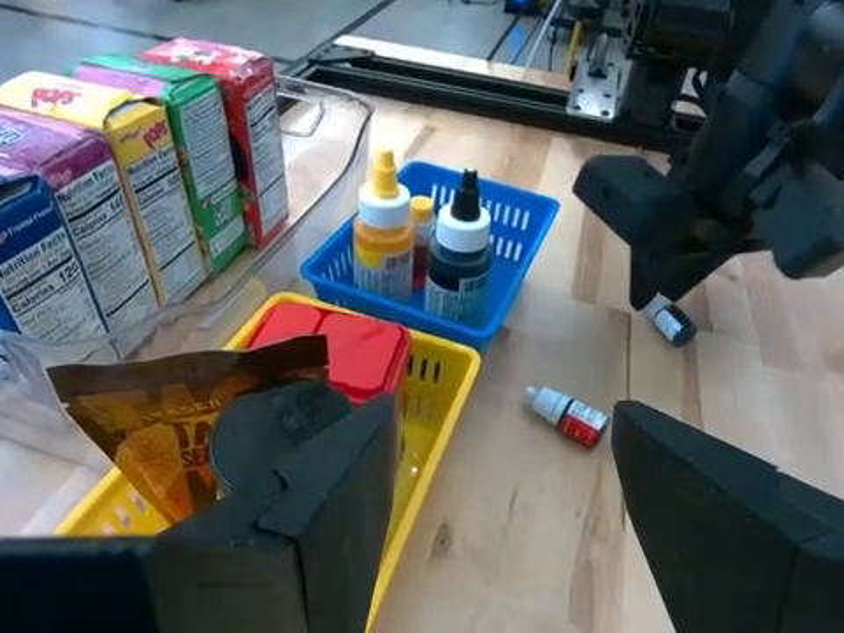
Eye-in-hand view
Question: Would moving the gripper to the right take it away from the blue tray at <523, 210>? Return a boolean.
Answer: False

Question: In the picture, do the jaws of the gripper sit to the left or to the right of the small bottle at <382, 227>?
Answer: Right.

